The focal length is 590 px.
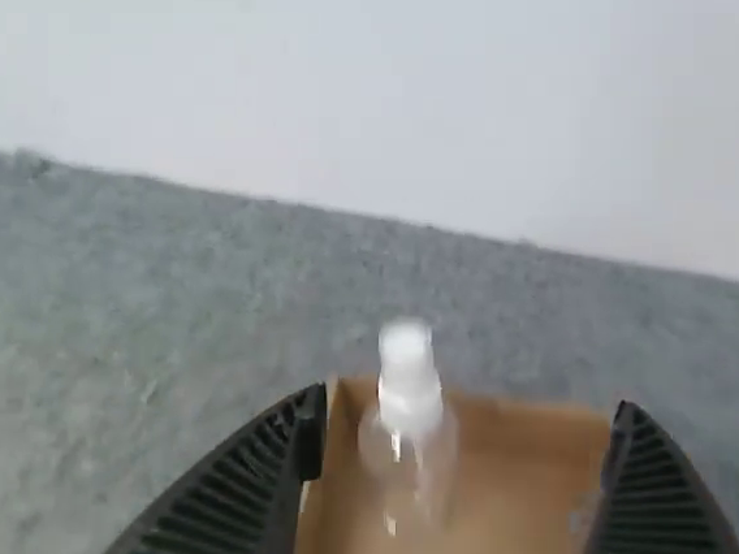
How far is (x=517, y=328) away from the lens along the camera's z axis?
1.236 ft

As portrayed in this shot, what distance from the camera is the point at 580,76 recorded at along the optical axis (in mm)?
328

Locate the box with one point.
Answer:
(511,490)

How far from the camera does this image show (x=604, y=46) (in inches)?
12.33

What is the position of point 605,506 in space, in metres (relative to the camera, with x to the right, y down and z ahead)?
(0.036, 0.035, 0.089)

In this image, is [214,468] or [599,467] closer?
[214,468]

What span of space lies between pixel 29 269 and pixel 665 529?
1.438 feet

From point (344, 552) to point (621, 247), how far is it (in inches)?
10.79

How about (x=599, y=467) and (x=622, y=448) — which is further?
(x=599, y=467)

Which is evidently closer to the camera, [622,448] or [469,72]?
[622,448]

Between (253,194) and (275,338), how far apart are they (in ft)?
0.487

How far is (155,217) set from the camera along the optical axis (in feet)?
1.496

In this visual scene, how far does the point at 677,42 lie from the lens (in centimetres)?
30.1

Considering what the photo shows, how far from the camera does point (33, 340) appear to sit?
375 mm

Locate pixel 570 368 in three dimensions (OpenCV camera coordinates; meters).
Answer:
(0.123, 0.056, 0.354)

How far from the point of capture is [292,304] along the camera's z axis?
0.393m

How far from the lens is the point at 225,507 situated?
87 millimetres

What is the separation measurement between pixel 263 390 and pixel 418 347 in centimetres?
17.9
